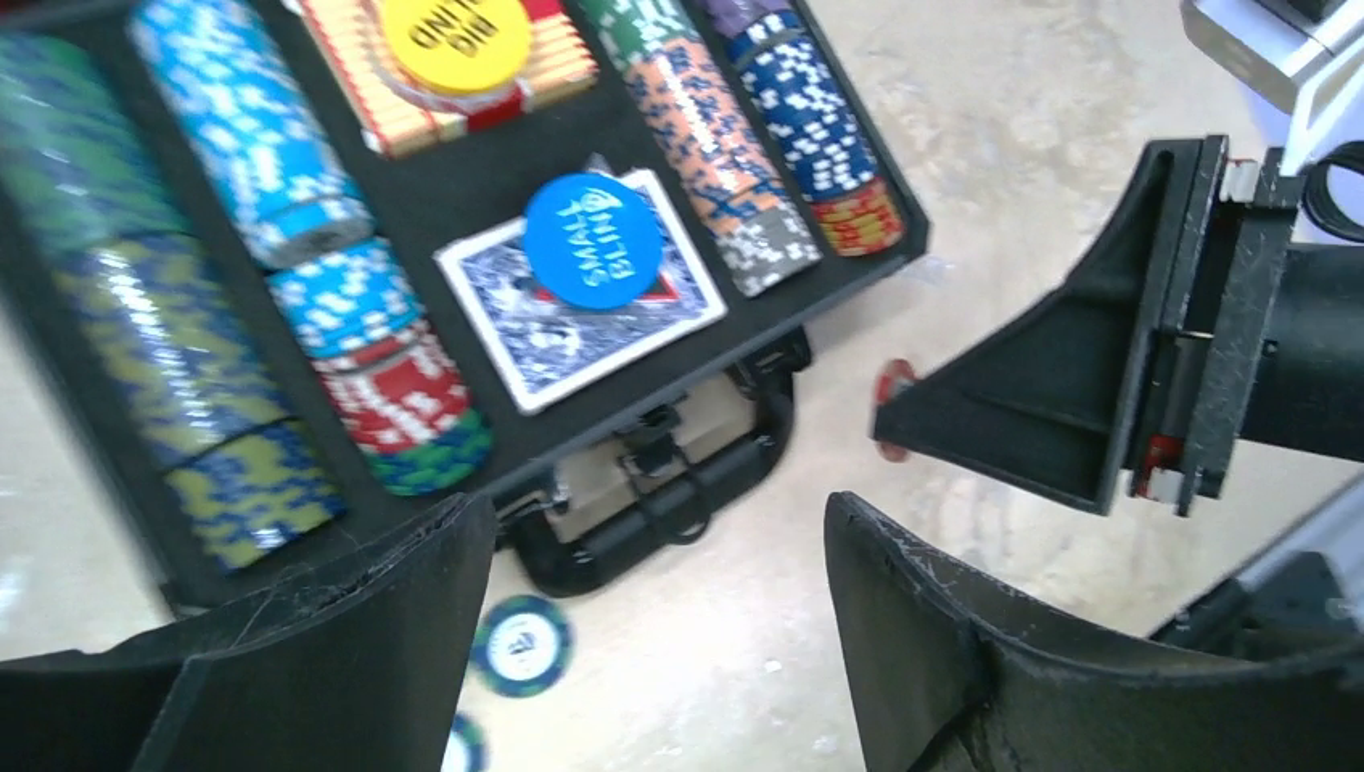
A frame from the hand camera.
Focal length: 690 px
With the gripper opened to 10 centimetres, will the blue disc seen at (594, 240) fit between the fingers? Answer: yes
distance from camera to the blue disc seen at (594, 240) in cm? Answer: 24.4
